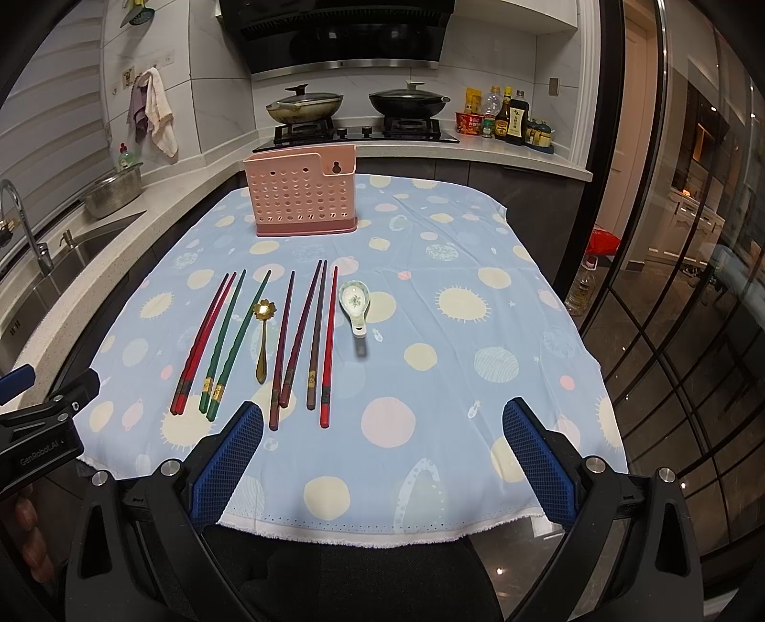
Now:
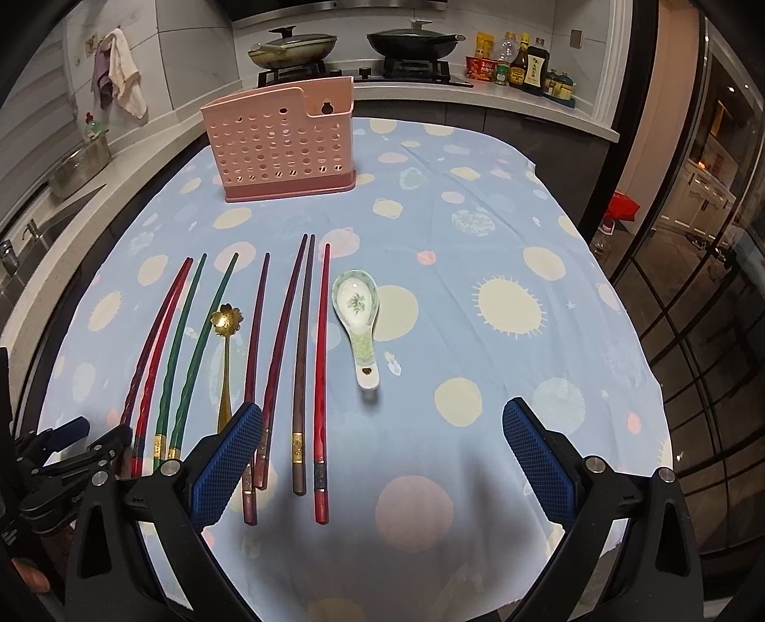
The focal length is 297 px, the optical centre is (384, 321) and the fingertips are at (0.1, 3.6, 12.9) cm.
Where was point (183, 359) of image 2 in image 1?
[230, 333]
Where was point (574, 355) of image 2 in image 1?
[512, 334]
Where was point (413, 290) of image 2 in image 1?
[394, 294]
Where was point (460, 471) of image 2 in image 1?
[420, 396]
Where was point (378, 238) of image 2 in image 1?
[371, 263]
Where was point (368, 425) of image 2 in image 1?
[359, 368]
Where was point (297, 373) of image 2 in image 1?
[314, 339]
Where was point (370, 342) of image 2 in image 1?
[363, 323]
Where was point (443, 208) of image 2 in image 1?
[420, 243]
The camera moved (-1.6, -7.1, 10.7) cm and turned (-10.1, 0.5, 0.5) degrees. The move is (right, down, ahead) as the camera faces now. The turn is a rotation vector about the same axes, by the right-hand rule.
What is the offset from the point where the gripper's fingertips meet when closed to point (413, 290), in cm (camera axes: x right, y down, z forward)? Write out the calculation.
In image 1: (394, 294)
Lens distortion: small
With the camera's turn undone = (394, 294) rotated by (10.1, -0.5, -0.5) degrees = (391, 240)
Shift in y = 240 - 290 = -50 px
Pixels from centre = 240 - 321 = -81 px
Depth = (focal length * move down - pixels from centre * move ahead) / shift = (297 * (-7.1) - (-81) * 10.7) / (-50) = (-2108.7 - (-866.7)) / (-50) = -1242 / (-50) = 24.8 cm
Right of the camera = (x - centre x) * depth / focal length = (413 - 384) * 24.8 / 297 = 2.4 cm
Down from the camera = (y - centre y) * depth / focal length = (290 - 321) * 24.8 / 297 = -2.6 cm
Offset = (right, down, depth) - fingertips = (2.4, -2.6, 24.8) - (0.1, 3.6, 12.9) = (2.3, -6.2, 11.9) cm
If I closed now, would that point be between the fingertips? no
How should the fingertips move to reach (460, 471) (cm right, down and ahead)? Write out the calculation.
In image 1: (420, 396)
Lens distortion: too large to triangulate
Depth: about 16.2 cm
Right of the camera: about 4.7 cm
Down from the camera: about 9.2 cm
Offset = (right, down, depth) - fingertips = (4.7, 9.2, 16.2) - (0.1, 3.6, 12.9) = (4.6, 5.6, 3.3) cm
If I closed now, would that point be between the fingertips? no
